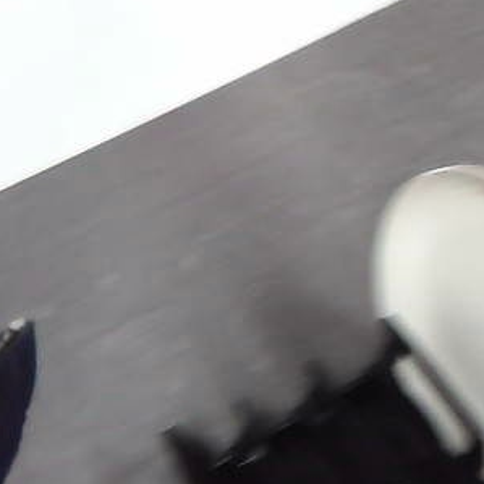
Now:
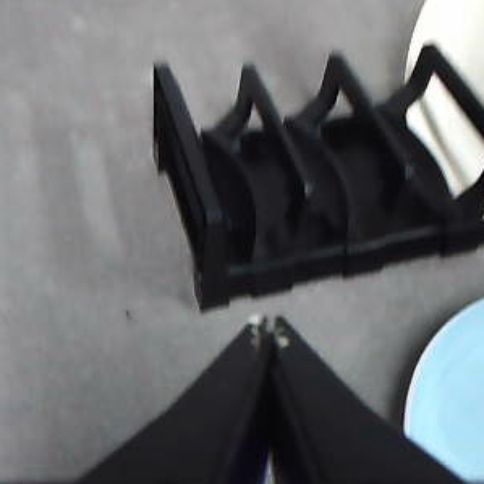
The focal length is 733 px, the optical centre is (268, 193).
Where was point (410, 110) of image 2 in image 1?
[394, 366]
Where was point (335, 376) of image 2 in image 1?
on the gripper
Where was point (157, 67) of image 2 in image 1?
[165, 436]
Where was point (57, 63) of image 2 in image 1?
[100, 397]
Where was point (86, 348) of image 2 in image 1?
out of view
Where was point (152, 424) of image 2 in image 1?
on the gripper
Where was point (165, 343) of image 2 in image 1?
out of view
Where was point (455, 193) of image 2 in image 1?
[452, 445]
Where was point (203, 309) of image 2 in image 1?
out of view
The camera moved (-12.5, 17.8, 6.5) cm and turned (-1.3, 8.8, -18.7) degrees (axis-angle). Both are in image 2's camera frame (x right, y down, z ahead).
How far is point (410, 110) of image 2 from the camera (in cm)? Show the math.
In image 1: (394, 366)
Lens distortion: small
Without the rotation = (394, 366) rotated by (1.3, -8.8, 18.7) degrees = (224, 360)
Disparity in y = 360 - 110 = 250 px
Pixels from centre = 360 - 193 = 167 px
Depth = (focal length · move down - pixels from centre · move ahead) / disparity = (733 · 17.8 - 167 · 6.5) / 250 = (13047.4 - 1085.5) / 250 = 11961.9 / 250 = 47.8 cm
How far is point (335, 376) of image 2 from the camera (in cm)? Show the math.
In image 1: it moves with the camera, so can't triangulate
Depth by eye ≈ 10.7 cm
